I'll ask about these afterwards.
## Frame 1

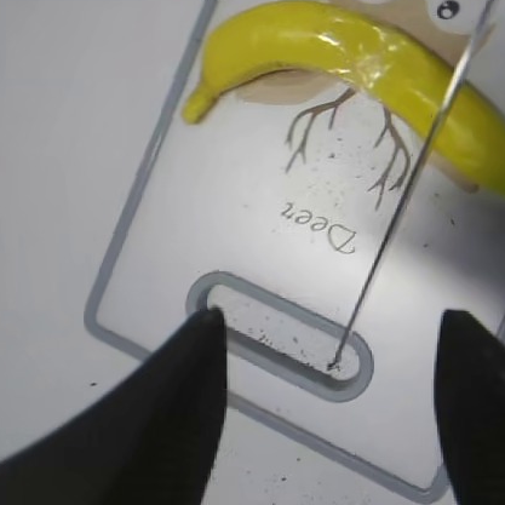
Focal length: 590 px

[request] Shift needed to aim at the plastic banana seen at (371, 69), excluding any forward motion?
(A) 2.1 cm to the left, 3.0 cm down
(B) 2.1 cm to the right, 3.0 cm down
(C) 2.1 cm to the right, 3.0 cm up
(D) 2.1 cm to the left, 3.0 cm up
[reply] C
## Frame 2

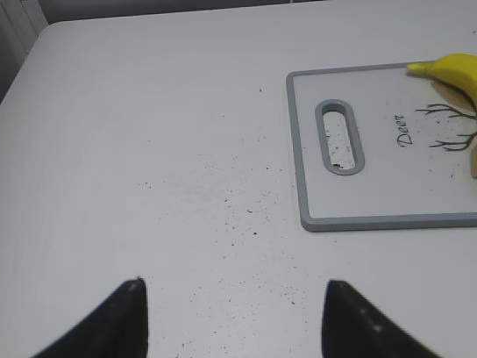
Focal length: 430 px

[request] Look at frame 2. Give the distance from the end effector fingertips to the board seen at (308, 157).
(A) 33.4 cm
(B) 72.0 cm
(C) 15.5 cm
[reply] A
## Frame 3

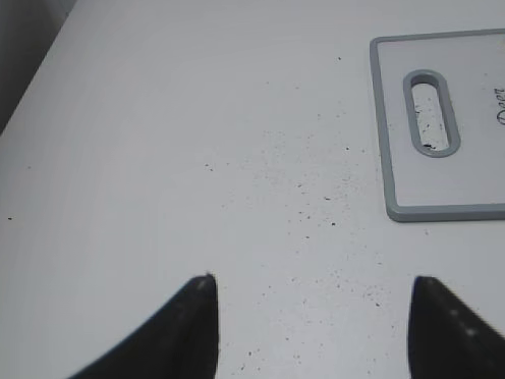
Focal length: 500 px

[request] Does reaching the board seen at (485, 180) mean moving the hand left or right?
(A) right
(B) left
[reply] A
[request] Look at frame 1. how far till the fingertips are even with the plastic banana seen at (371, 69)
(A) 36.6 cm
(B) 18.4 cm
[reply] B
